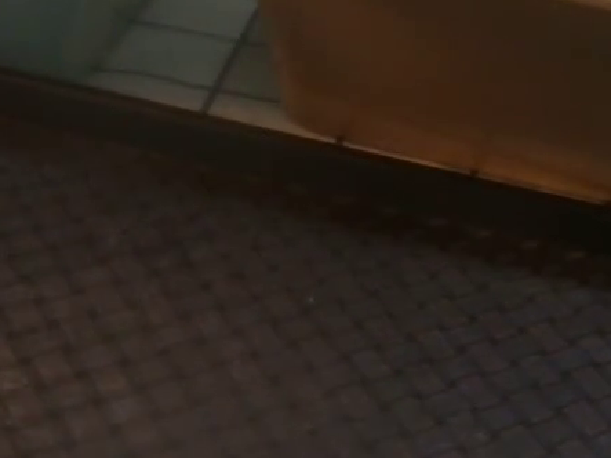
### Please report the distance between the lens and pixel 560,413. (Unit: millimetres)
The camera is 321 millimetres from pixel 560,413.

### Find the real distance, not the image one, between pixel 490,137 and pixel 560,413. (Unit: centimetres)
That's roughly 11 centimetres.

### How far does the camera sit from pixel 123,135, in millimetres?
About 411 millimetres from the camera.

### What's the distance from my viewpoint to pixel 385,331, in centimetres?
It's about 34 centimetres away.

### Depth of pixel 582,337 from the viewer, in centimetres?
35 centimetres, roughly.

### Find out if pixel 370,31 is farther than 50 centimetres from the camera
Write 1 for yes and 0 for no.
0

